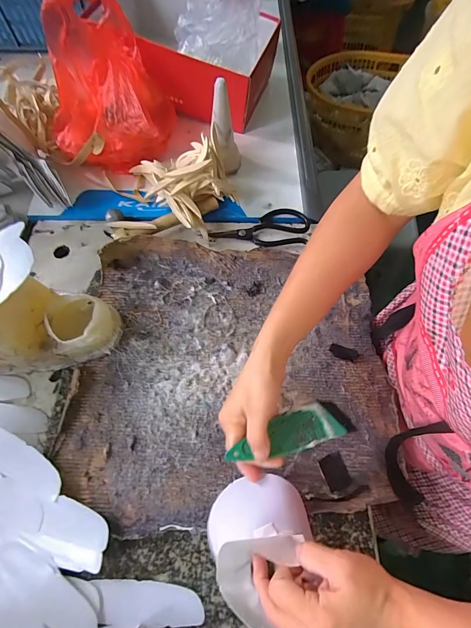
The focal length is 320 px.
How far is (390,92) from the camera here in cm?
24.8

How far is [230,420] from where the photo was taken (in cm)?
29.7

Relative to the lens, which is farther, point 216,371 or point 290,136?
point 290,136

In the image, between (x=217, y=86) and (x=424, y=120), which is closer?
(x=424, y=120)

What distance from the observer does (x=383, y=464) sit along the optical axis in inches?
14.80

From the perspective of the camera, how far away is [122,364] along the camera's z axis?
430mm

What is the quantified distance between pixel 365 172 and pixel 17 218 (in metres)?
0.58

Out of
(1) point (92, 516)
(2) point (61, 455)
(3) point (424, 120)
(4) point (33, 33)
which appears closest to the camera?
(3) point (424, 120)

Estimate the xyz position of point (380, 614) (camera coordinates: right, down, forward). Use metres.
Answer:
(0.105, 0.218, 0.223)

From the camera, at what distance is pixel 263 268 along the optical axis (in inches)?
19.40

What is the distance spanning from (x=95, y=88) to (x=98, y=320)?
0.43 m

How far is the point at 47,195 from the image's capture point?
53.0 cm

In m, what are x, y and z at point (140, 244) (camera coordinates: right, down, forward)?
(-0.138, -0.100, 0.476)

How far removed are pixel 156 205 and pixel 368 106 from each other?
1.25 m

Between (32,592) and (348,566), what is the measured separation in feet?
1.04

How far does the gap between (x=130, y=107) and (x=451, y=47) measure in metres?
0.51

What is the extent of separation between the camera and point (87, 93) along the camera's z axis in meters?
0.58

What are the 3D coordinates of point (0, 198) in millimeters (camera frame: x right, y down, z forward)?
(-416, -203, 586)

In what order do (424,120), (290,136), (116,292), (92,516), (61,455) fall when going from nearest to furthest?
(424,120), (92,516), (61,455), (116,292), (290,136)

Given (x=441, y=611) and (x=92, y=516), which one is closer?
(x=441, y=611)

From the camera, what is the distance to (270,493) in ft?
1.07

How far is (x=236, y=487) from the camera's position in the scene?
32.9cm

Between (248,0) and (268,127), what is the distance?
19.4 cm
